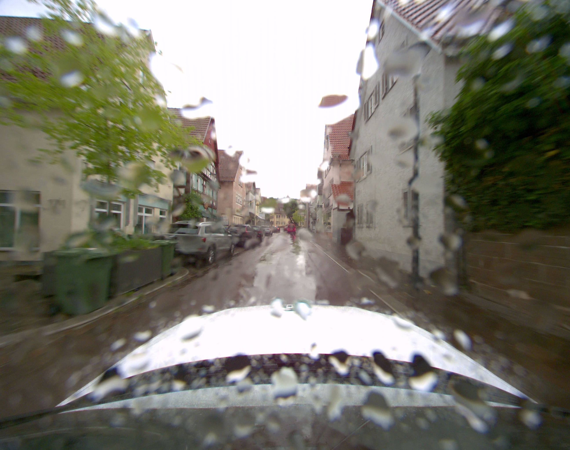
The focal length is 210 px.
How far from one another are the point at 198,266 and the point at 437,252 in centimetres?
739

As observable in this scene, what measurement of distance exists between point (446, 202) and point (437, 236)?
0.97 metres

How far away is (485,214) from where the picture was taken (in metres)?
4.03

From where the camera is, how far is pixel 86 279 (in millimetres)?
3575

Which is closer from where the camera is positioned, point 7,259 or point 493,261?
point 493,261

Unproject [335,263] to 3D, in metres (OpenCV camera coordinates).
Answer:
(1.81, 1.54, 8.30)

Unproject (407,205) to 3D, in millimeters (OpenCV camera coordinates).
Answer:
(3818, -585, 6850)

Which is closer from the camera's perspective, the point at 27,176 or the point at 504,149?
the point at 504,149

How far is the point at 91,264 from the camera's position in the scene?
11.8 feet

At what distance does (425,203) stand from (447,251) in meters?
1.45

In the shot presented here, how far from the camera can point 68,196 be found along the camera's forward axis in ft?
24.7

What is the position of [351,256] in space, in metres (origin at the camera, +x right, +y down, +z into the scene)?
(2.90, 1.52, 9.96)

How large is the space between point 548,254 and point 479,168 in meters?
1.72

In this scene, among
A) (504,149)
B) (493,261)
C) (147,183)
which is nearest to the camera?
(504,149)

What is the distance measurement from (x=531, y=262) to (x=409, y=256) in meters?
3.35

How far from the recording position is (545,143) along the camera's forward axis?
9.30ft

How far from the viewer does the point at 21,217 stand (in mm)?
7420

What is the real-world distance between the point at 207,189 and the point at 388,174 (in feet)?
60.5

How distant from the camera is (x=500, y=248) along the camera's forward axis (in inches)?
154

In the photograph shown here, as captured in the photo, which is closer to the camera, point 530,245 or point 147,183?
point 530,245

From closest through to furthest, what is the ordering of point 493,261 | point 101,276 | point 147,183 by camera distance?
point 101,276, point 493,261, point 147,183

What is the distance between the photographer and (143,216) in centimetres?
1211

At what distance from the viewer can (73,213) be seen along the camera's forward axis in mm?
7584
